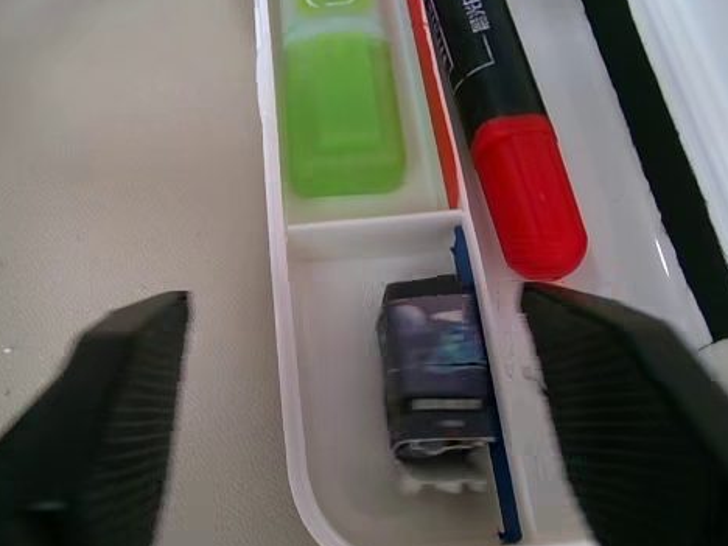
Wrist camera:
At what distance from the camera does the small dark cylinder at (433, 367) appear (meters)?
0.111

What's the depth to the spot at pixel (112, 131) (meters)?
0.142

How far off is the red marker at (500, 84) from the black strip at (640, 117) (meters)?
0.038

